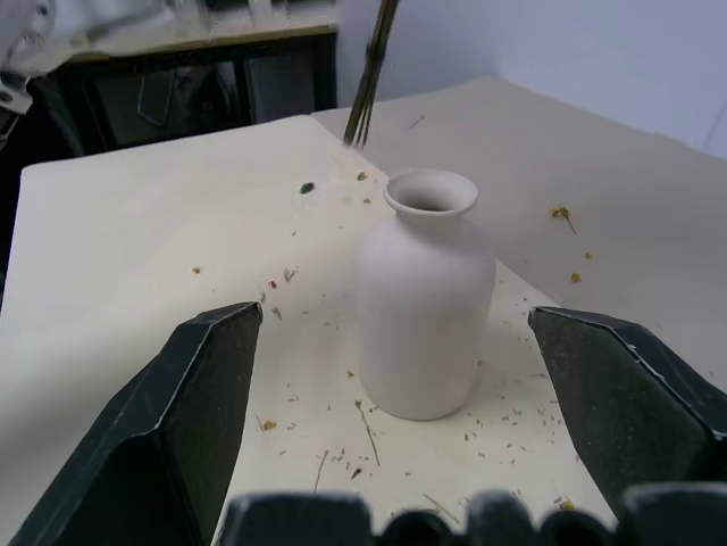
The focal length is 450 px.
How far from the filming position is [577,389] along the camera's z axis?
8.5cm

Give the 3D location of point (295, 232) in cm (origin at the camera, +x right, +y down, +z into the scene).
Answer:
(-6.3, -3.9, 44.6)

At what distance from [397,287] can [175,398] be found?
165 millimetres

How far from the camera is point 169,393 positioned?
0.205ft

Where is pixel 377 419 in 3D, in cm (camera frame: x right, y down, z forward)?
(1.1, 9.0, 27.5)

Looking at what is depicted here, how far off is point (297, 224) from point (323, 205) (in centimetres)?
4.6

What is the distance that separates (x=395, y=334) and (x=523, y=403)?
11.1 cm

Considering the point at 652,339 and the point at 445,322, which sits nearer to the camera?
the point at 652,339

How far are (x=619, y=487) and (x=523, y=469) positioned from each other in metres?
0.200

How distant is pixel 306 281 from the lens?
15.06 inches

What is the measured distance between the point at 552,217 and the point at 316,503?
1.536ft

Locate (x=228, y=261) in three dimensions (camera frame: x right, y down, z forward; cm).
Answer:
(-11.8, -1.0, 40.6)

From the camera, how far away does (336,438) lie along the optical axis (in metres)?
0.265

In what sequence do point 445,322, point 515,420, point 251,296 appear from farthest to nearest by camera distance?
point 251,296
point 515,420
point 445,322

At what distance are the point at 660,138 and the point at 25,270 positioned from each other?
0.780 meters

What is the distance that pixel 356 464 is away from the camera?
25.2 cm

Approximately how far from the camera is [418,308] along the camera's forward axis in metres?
0.221

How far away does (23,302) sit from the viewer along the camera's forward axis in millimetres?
362

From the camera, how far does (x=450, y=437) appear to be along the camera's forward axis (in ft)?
0.871

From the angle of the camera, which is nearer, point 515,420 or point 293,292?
point 515,420

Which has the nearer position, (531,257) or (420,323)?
(420,323)

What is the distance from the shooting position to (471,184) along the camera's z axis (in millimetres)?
224

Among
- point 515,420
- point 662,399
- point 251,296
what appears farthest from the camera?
point 251,296
